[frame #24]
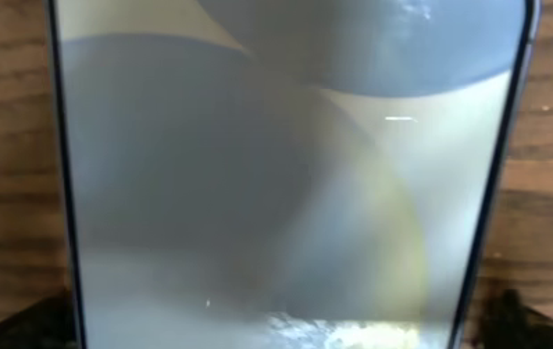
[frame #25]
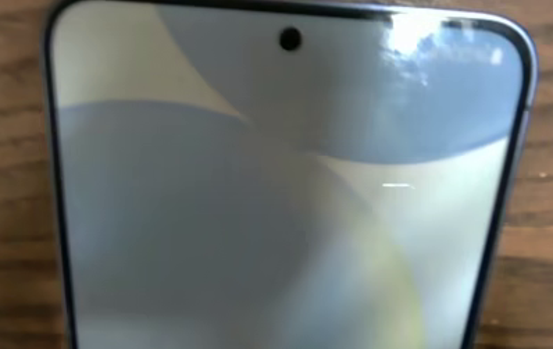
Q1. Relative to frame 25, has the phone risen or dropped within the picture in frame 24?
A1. risen

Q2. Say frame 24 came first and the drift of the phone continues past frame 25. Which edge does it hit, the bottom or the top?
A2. the bottom

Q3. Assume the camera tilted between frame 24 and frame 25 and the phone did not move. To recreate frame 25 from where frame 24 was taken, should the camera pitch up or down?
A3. up

